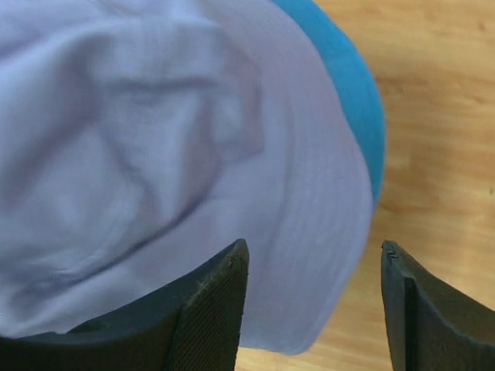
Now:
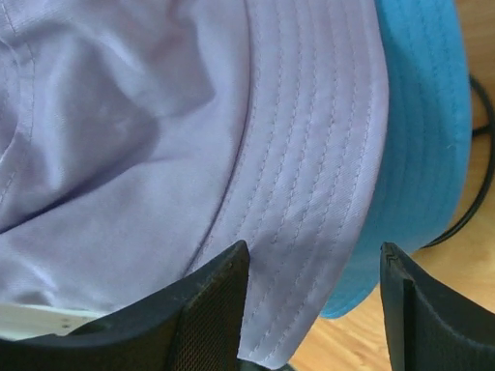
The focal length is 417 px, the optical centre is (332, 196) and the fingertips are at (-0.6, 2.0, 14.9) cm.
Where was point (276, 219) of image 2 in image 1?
[310, 244]
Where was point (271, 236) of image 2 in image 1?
[306, 258]
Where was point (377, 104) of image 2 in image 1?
[362, 168]
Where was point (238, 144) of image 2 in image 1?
[284, 187]
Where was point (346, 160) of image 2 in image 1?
[352, 204]
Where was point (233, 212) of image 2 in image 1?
[282, 238]
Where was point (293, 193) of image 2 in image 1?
[321, 226]
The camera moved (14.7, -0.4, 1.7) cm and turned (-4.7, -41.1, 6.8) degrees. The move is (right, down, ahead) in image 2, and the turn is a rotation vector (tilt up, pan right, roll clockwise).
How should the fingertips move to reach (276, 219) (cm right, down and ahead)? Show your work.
In image 1: (310, 244)
Lens distortion: small
Without the rotation = (310, 244) rotated by (4.7, 41.1, -6.8) degrees = (663, 197)
Shift in x = 663 − 276 = 387 px
Pixels from centre = 663 − 332 = 331 px
Depth = (focal length × move right − pixels from centre × move ahead) ÷ shift = (417 × 14.7 − 331 × 1.7) ÷ 387 = (6129.9 − 562.7) ÷ 387 = 5567.2 ÷ 387 = 14.4 cm
Right of the camera = (x − centre x) × depth ÷ focal length = (276 − 332) × 14.4 ÷ 417 = -1.9 cm
Down from the camera = (y − centre y) × depth ÷ focal length = (219 − 196) × 14.4 ÷ 417 = 0.8 cm
From the fingertips = (right, down, depth) − fingertips = (-1.9, 0.8, 14.4) − (-0.6, 2.0, 14.9) = (-1.3, -1.2, -0.5) cm
If I closed now, would that point be between the fingertips? maybe
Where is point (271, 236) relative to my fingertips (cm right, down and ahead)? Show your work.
In image 1: (306, 258)
Lens distortion: small
Without the rotation = (306, 258) rotated by (4.7, 41.1, -6.8) degrees = (659, 215)
Shift in x = 659 − 271 = 388 px
Pixels from centre = 659 − 332 = 327 px
Depth = (focal length × move right − pixels from centre × move ahead) ÷ shift = (417 × 14.7 − 327 × 1.7) ÷ 388 = (6129.9 − 555.9) ÷ 388 = 5574 ÷ 388 = 14.4 cm
Right of the camera = (x − centre x) × depth ÷ focal length = (271 − 332) × 14.4 ÷ 417 = -2.1 cm
Down from the camera = (y − centre y) × depth ÷ focal length = (236 − 196) × 14.4 ÷ 417 = 1.4 cm
From the fingertips = (right, down, depth) − fingertips = (-2.1, 1.4, 14.4) − (-0.6, 2.0, 14.9) = (-1.5, -0.6, -0.5) cm
If I closed now, would that point be between the fingertips? yes
